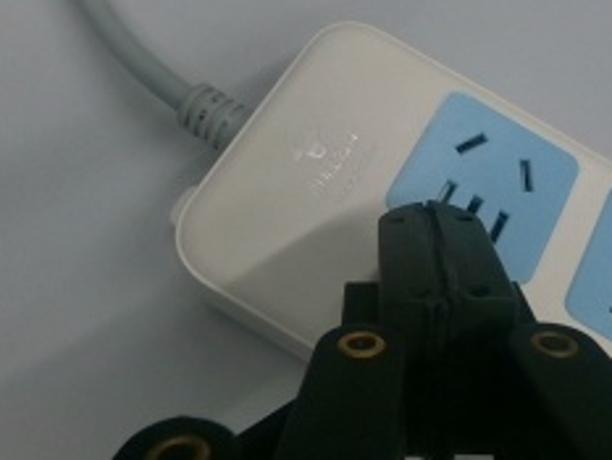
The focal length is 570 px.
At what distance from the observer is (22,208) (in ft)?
0.469

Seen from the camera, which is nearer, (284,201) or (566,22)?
(284,201)

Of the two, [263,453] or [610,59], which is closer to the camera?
[263,453]

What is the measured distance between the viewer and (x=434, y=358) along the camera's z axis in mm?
77

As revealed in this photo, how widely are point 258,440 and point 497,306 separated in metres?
0.035

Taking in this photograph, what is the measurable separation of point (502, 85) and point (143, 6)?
0.341ft

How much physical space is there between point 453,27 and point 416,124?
0.202 ft

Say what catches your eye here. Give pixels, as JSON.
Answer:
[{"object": "grey round cord", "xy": [114, 24]}]

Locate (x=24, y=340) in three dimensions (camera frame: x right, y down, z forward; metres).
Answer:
(-0.061, 0.024, 0.134)

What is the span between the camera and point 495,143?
121 millimetres

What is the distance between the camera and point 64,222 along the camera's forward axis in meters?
0.142

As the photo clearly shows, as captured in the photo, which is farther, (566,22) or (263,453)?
(566,22)

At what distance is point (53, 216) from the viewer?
0.143 m

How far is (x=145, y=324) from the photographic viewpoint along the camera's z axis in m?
0.135

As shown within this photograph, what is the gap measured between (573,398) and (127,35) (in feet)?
0.445

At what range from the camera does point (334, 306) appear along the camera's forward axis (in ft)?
0.358

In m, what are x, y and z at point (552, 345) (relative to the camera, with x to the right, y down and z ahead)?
(0.032, 0.015, 0.071)

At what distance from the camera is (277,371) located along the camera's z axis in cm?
13.3
